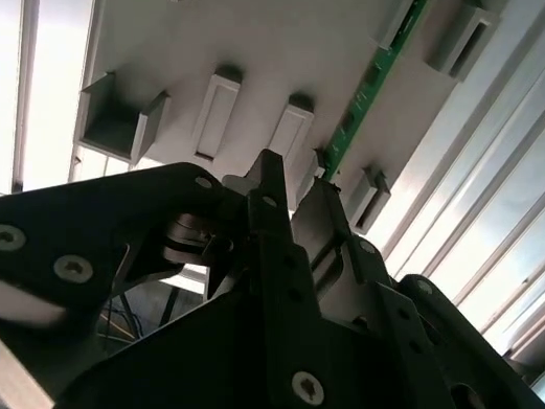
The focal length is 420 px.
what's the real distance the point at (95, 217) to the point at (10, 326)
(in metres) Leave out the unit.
0.026

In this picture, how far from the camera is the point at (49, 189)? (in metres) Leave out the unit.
0.086

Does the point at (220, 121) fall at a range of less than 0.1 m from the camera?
No.

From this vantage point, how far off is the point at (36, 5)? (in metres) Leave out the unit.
0.241

